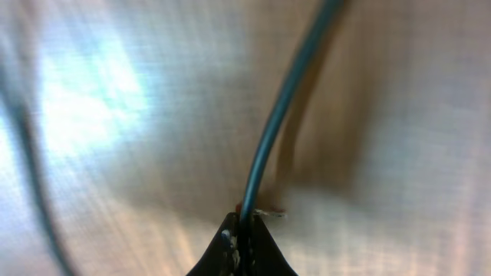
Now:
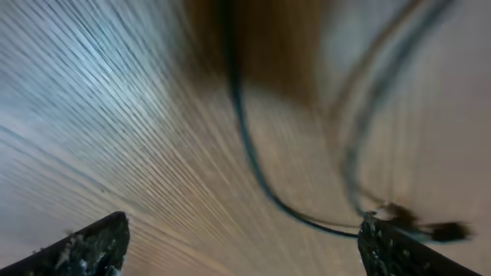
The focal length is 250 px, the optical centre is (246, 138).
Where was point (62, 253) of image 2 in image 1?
on the gripper
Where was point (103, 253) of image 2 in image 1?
on the gripper
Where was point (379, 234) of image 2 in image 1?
on the gripper
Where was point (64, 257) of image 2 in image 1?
on the gripper
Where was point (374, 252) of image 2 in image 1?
on the gripper
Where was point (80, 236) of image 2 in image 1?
on the gripper
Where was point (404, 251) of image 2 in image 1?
on the gripper
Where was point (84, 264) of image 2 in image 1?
on the gripper
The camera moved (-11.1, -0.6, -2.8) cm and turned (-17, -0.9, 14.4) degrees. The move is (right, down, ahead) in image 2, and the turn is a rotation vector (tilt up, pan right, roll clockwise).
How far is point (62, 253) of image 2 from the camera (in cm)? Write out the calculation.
Match in image 1: it moves with the camera, so can't triangulate
Estimated depth ≈ 6.2 cm
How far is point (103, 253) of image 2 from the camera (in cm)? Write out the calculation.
Match in image 1: it moves with the camera, so can't triangulate
Estimated depth ≈ 8.0 cm
